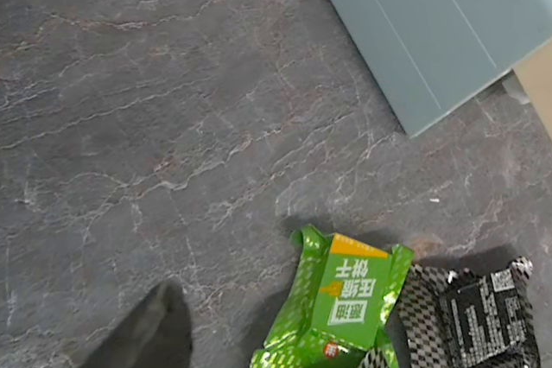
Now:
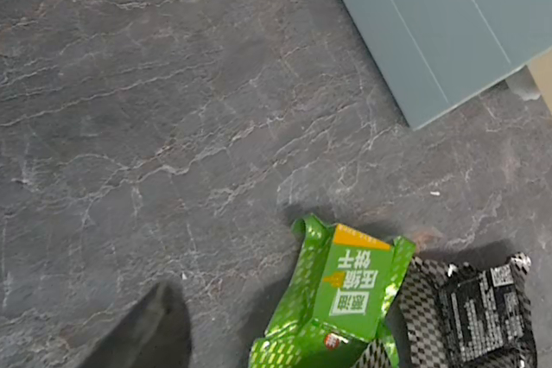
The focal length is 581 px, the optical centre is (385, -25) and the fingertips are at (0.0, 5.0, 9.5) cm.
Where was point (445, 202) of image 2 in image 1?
[444, 209]
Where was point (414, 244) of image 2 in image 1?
[413, 252]
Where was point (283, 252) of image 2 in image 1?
[283, 264]
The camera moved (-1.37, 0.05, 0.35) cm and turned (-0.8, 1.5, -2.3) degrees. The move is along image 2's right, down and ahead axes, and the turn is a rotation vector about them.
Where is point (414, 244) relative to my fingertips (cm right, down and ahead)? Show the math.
In image 1: (413, 252)
Lens distortion: small
With the camera's turn undone = (413, 252) rotated by (0.8, -1.5, 2.3) degrees = (387, 243)
Disparity in x = 387 - 414 = -27 px
Pixels from centre = 387 - 385 = 2 px
Depth = (focal length * move right - pixels from centre * move ahead) / disparity = (581 * (-1.37) - 2 * 0.35) / (-27) = (-795.97 - 0.7) / (-27) = -796.67 / (-27) = 29.5 cm
Right of the camera ≈ 1.5 cm
Down from the camera ≈ 12.8 cm
From the fingertips = (right, down, depth) - fingertips = (1.5, 12.8, 29.5) - (0.0, 5.0, 9.5) = (1.5, 7.8, 20.0) cm
If I closed now, would that point be between the fingertips? no
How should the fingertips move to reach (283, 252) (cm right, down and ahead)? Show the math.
In image 1: (283, 264)
Lens distortion: small
With the camera's turn undone = (283, 264) rotated by (0.8, -1.5, 2.3) degrees = (257, 251)
Disparity in x = 257 - 283 = -26 px
Pixels from centre = 257 - 385 = -128 px
Depth = (focal length * move right - pixels from centre * move ahead) / disparity = (581 * (-1.37) - (-128) * 0.35) / (-26) = (-795.97 - (-44.8)) / (-26) = -751.17 / (-26) = 28.9 cm
Right of the camera ≈ -5.1 cm
Down from the camera ≈ 12.9 cm
From the fingertips = (right, down, depth) - fingertips = (-5.1, 12.9, 28.9) - (0.0, 5.0, 9.5) = (-5.1, 7.9, 19.4) cm
If I closed now, would that point be between the fingertips? no
